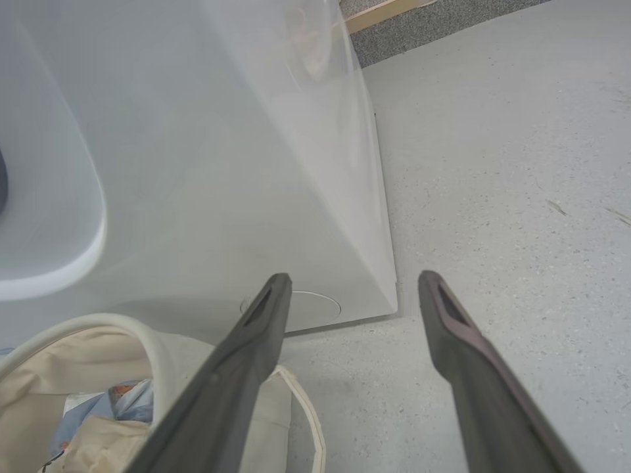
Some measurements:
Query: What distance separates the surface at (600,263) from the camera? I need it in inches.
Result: 12.6 in
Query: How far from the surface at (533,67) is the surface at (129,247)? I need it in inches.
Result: 25.9 in
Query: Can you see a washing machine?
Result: Yes
